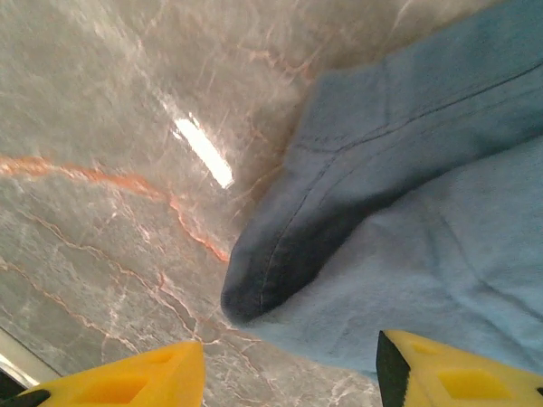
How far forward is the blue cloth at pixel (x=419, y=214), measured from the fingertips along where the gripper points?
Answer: 0.025 m
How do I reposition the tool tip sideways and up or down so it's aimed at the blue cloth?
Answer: Right: 0.038 m and up: 0.028 m
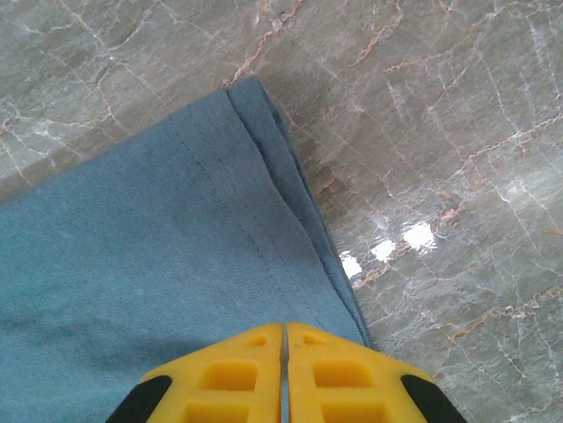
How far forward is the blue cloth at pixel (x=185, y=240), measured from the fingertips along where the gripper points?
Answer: 0.032 m
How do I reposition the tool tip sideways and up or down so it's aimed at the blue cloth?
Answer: Left: 0.034 m and up: 0.012 m
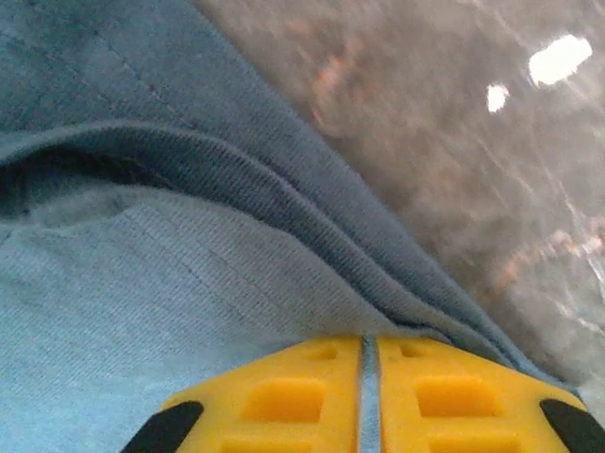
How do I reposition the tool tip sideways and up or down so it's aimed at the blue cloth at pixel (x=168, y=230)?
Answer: Left: 0.032 m and up: 0.031 m
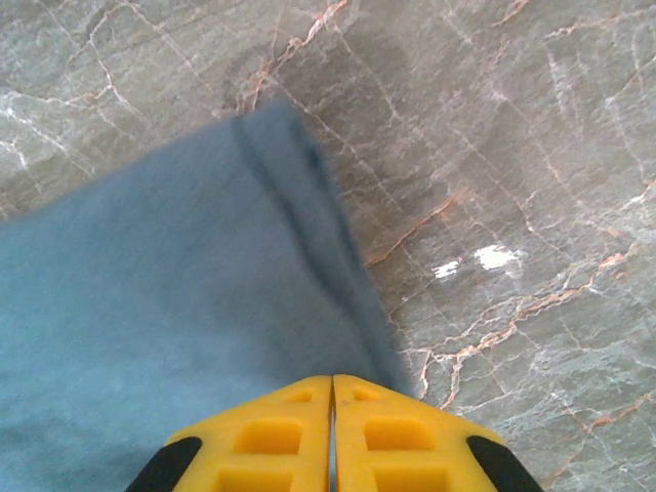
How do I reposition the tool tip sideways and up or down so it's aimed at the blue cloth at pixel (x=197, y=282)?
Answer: Left: 0.033 m and up: 0.021 m
